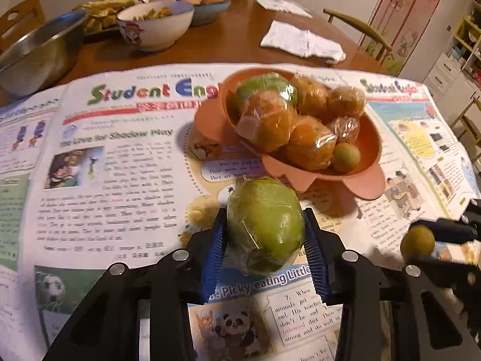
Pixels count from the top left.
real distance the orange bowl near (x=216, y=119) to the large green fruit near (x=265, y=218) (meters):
0.091
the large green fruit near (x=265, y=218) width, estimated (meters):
0.037
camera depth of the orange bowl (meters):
0.156
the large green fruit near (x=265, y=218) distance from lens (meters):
0.094
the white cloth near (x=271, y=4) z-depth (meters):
0.556
